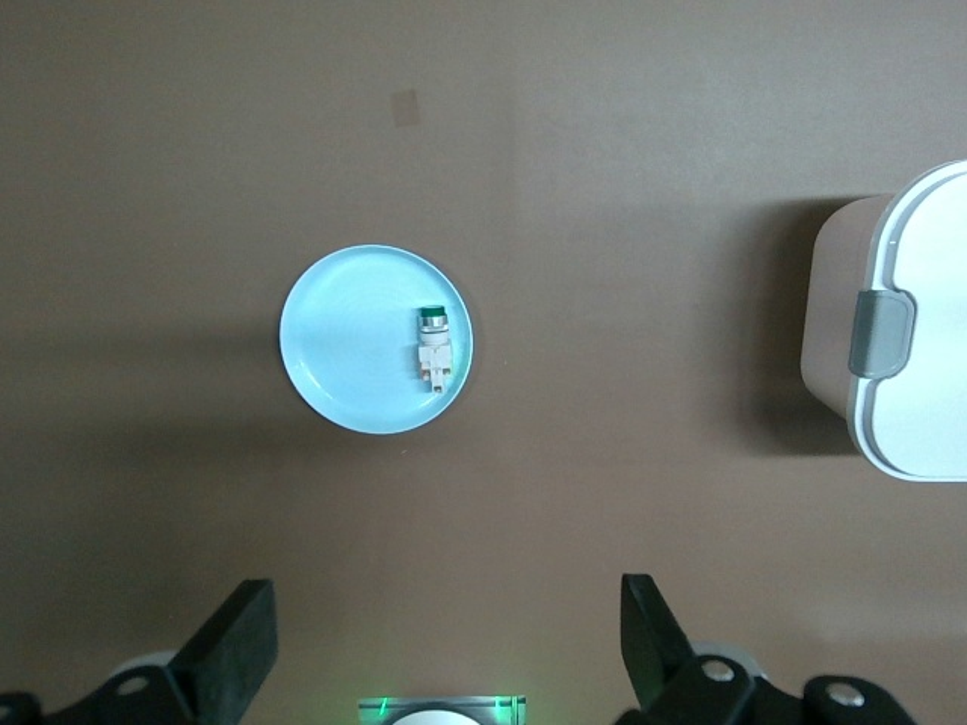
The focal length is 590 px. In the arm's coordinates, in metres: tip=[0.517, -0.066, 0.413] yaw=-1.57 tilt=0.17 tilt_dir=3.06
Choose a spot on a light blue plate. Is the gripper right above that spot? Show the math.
Light blue plate: pixel (340, 340)
Spot straight below the gripper: (482, 321)
Offset right in the picture: about -0.139 m
Offset up in the picture: about -0.014 m
Picture right, in the arm's axes = (cos(yaw), sin(yaw)) = (cos(-1.57), sin(-1.57)) = (0.001, -1.000)
Picture up, in the arm's axes = (-sin(yaw), cos(yaw)) = (1.000, 0.001)
Move = offset right * picture right + offset up * picture up = -0.139 * (0.001, -1.000) + (-0.014) * (1.000, 0.001) = (-0.014, 0.139) m
Target = tip + move = (0.517, -0.066) + (-0.014, 0.139) = (0.503, 0.073) m
Length of the move = sqrt((-0.014)^2 + 0.139^2) = 0.140 m
Lined up (within 0.02 m)? 0.140 >= 0.02, so no
